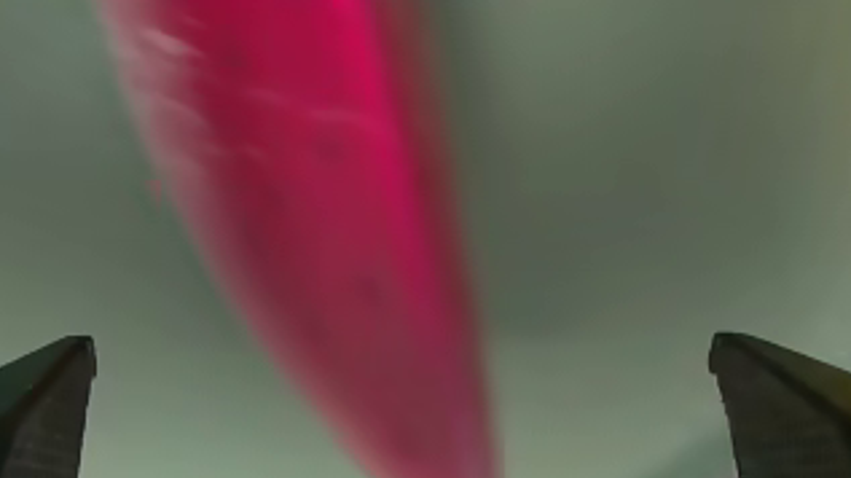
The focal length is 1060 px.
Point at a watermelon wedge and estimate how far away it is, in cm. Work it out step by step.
Pixel: (277, 68)
Opposite edges: (150, 150), (427, 86)
Size in pixels = sqrt((427 - 150)^2 + (150 - 86)^2) = 284 px
Real size: about 4.8 cm
Depth = focal length * real size / size in pixels = 1060 * 4.8 / 284 = 17.9 cm
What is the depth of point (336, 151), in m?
0.178
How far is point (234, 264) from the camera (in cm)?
18.3
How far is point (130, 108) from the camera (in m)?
0.169
